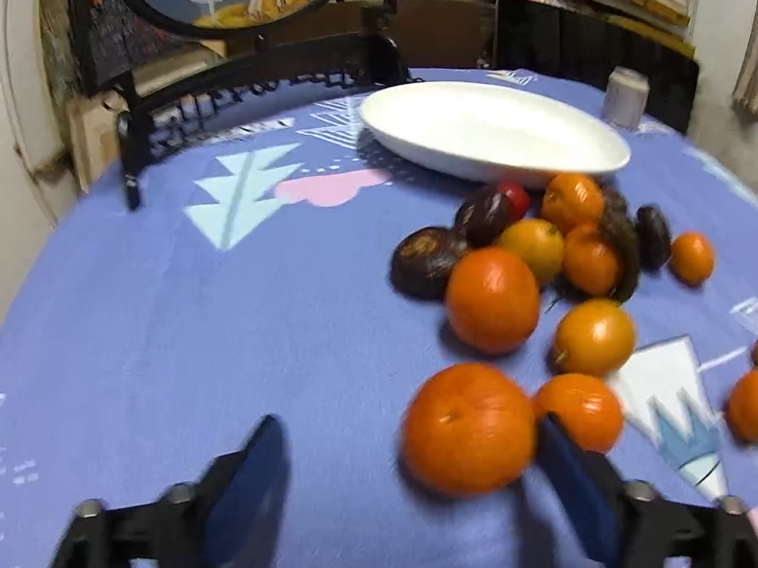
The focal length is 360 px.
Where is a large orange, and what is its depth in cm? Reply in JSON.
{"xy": [468, 428], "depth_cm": 10.4}
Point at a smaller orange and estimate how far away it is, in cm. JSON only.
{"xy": [583, 411], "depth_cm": 11.1}
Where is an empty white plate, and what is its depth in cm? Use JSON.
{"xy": [492, 127], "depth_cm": 33.7}
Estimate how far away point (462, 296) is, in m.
0.14
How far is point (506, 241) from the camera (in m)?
0.17
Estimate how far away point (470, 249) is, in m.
0.18
